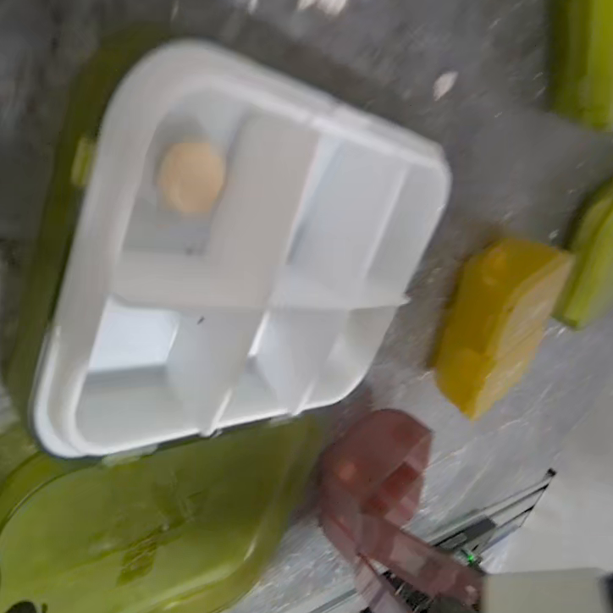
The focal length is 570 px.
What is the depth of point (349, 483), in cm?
19.1
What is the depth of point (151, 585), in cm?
15.1
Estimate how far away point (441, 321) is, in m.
0.211
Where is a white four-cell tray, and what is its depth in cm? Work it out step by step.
Pixel: (223, 320)
Edges: (154, 444), (304, 86)
Size in the image = sqrt((304 - 154)**2 + (444 - 86)**2) = 388 px
Physical size ~ 6.2 cm
Distance = focal length * physical size / size in the image = 570 * 6.2 / 388 = 9.1 cm
